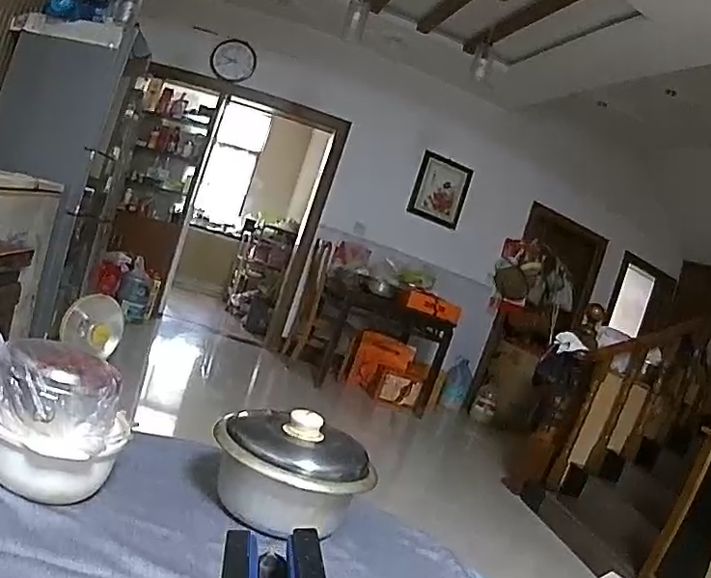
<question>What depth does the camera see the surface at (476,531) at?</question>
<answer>2.506 m.</answer>
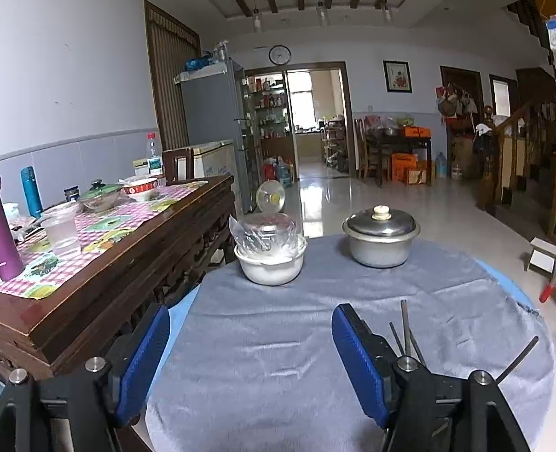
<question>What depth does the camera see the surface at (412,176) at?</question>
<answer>4.017 m.</answer>
